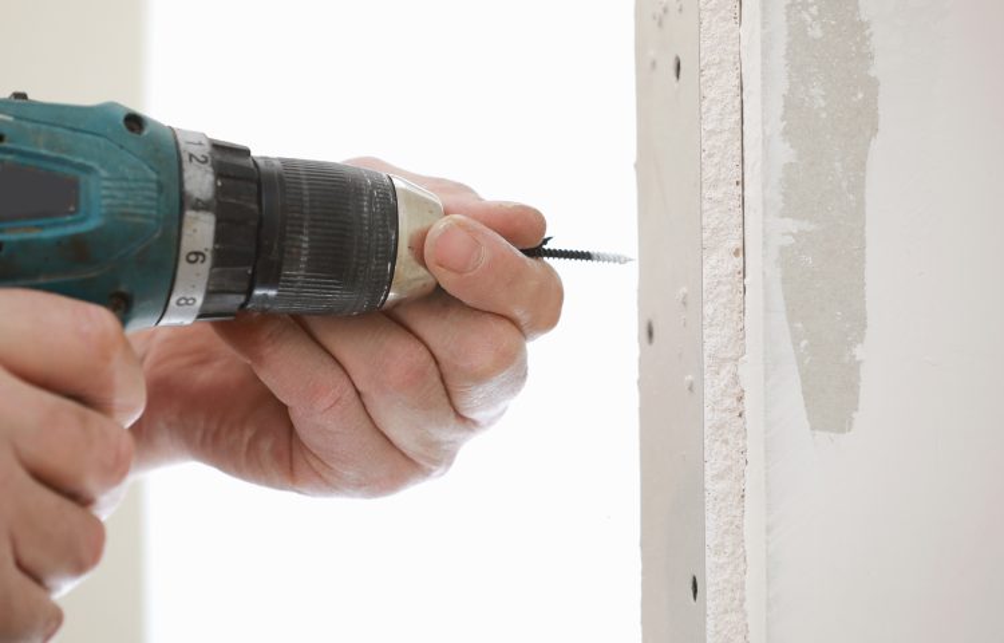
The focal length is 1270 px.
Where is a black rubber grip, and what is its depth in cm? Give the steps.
Pixel: (323, 239)
Endpoints: (317, 314), (329, 164)
Apparent size = sqrt((329 - 317)**2 + (314 - 164)**2) = 150 px
True size ~ 4.0 cm
Depth = focal length * true size / apparent size = 1270 * 4.0 / 150 = 33.9 cm
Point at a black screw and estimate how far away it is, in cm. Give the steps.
Pixel: (573, 255)
Endpoints: (521, 251), (631, 260)
Apparent size = sqrt((631 - 521)**2 + (260 - 251)**2) = 110 px
True size ~ 3.2 cm
Depth = focal length * true size / apparent size = 1270 * 3.2 / 110 = 36.9 cm
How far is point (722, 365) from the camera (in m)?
0.347
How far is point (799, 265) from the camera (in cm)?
33.6
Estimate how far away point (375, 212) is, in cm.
34.0
